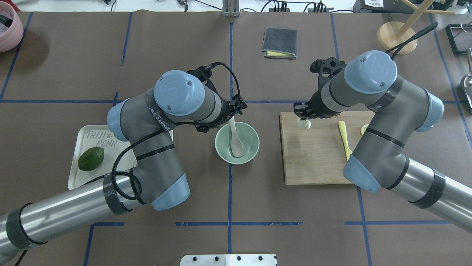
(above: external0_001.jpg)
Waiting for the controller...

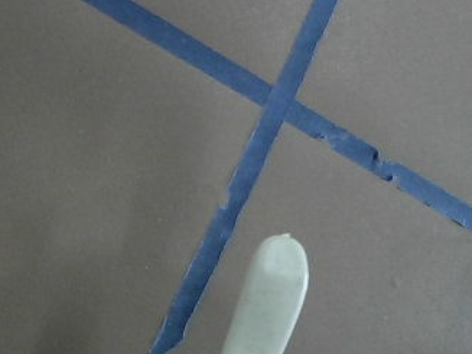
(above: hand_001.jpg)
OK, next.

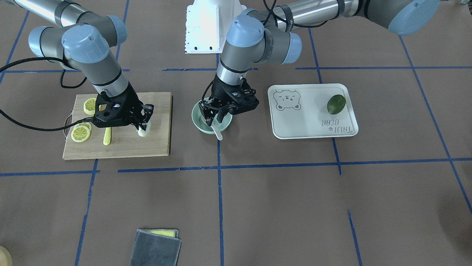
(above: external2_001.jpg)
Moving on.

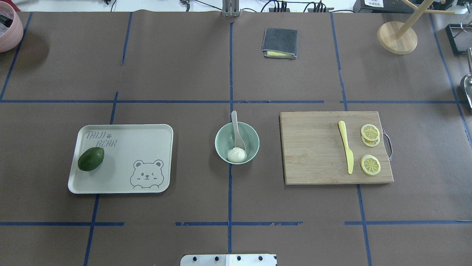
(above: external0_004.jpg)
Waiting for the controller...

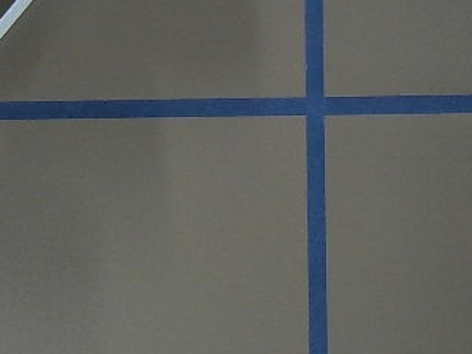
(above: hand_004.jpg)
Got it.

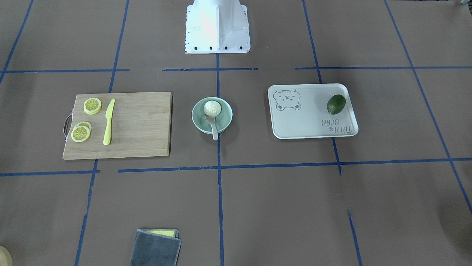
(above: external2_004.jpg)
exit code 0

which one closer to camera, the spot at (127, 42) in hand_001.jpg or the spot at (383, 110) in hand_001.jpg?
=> The spot at (127, 42) in hand_001.jpg.
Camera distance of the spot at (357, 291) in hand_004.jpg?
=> About 36.5 cm.
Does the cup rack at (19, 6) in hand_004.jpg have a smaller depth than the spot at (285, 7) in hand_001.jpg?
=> No.
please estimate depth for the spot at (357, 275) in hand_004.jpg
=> About 36.5 cm.
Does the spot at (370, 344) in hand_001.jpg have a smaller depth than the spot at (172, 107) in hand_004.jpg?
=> Yes.
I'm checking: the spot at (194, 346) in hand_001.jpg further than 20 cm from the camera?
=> Yes.
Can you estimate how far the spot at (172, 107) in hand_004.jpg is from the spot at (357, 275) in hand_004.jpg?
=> About 13.5 cm.
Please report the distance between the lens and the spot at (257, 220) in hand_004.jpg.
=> About 36.5 cm.
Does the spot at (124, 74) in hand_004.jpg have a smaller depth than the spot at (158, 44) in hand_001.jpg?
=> No.
